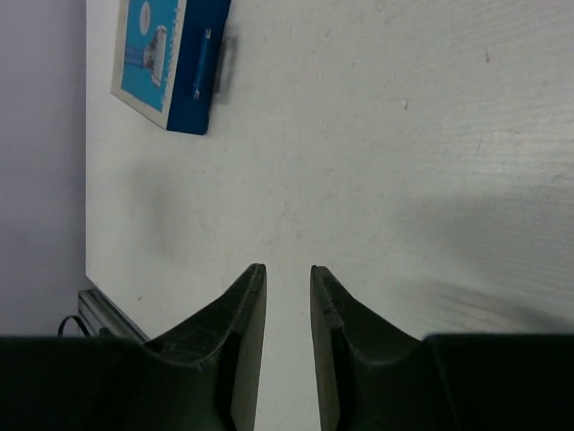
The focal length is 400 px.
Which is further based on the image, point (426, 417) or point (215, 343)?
point (215, 343)

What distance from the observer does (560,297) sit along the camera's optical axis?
13.3 centimetres

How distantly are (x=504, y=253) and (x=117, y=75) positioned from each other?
1.406ft

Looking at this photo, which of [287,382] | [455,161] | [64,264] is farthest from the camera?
[64,264]

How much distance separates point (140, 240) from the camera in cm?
48.6

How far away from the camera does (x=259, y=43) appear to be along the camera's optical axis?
0.275 m

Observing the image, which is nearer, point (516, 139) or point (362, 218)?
point (516, 139)

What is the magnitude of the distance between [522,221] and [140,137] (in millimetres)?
437

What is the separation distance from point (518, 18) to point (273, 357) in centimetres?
22.6

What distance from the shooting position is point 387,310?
0.191 metres

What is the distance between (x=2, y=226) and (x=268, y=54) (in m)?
0.661

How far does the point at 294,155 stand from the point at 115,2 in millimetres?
488

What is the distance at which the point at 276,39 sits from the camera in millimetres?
259

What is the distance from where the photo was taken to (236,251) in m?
0.303

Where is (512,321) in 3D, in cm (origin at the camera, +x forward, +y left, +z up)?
(14.6, -8.2, -3.9)

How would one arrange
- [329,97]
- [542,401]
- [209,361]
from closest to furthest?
[542,401]
[209,361]
[329,97]

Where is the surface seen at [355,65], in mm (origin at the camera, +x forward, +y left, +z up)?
(205, -35, 77)

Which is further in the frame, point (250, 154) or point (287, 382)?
point (250, 154)

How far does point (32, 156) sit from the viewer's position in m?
0.717

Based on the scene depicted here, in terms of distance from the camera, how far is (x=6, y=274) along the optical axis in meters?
0.708

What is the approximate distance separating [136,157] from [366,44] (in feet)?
1.226

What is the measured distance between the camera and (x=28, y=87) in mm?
704

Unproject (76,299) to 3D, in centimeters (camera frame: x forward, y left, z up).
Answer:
(78.1, 41.1, -16.4)
